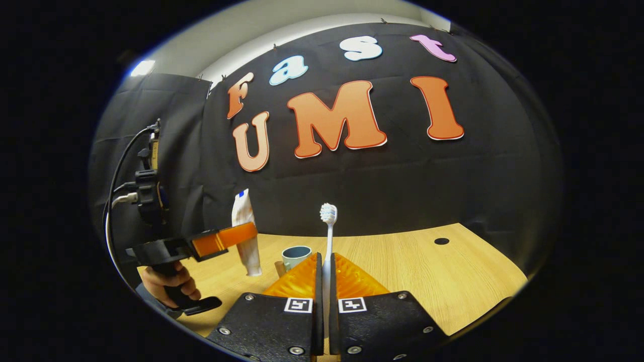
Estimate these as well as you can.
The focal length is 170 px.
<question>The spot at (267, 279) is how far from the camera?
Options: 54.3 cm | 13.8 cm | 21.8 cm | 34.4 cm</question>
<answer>34.4 cm</answer>
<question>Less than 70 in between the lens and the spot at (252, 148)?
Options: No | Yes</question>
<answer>Yes</answer>
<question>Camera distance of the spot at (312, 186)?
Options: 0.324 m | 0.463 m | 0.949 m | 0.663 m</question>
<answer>0.663 m</answer>
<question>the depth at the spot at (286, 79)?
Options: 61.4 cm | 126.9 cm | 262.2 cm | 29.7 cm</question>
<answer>61.4 cm</answer>
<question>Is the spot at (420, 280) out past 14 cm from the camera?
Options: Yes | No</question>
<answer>Yes</answer>
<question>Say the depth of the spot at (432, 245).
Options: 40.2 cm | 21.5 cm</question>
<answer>40.2 cm</answer>
